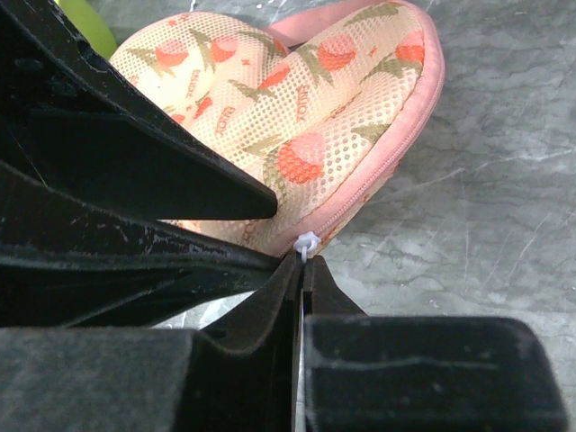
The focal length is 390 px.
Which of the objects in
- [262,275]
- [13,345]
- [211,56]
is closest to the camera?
[13,345]

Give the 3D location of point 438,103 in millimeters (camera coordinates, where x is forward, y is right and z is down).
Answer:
(248, 99, -74)

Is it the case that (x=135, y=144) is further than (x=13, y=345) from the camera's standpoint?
Yes

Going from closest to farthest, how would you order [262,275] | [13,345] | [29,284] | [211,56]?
1. [13,345]
2. [29,284]
3. [262,275]
4. [211,56]

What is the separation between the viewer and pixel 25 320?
99 mm

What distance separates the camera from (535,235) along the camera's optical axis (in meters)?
0.22

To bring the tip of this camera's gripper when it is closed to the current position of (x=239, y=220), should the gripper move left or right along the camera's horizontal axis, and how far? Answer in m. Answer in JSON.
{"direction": "left", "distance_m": 0.026}

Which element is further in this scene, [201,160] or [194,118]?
[194,118]

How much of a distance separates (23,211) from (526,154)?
0.24m

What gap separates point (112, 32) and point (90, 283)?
368 millimetres

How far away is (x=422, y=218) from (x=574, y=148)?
9.6cm

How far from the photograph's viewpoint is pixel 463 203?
0.24m

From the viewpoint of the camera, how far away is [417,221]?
249mm

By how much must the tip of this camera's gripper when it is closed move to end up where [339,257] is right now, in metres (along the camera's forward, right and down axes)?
(0.121, 0.029, 0.011)

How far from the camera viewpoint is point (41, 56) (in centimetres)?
9.5

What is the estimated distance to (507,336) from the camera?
31mm

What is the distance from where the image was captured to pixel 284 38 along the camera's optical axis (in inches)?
11.32

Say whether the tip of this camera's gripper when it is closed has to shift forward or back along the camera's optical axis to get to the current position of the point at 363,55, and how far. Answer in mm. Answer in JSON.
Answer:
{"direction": "forward", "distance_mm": 47}

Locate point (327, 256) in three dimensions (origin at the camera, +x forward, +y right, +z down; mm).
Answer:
(274, 28, 28)

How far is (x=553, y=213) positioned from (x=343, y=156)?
6.03 inches

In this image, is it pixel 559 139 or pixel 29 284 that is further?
pixel 559 139

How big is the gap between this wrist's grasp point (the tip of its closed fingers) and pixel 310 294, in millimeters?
52

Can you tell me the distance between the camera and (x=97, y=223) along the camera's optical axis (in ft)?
0.30

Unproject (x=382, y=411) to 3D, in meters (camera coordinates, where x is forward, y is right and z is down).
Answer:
(0.028, 0.007, 0.015)

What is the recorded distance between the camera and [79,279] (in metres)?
0.10

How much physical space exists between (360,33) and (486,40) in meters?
0.10

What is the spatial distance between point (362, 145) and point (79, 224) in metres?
0.09
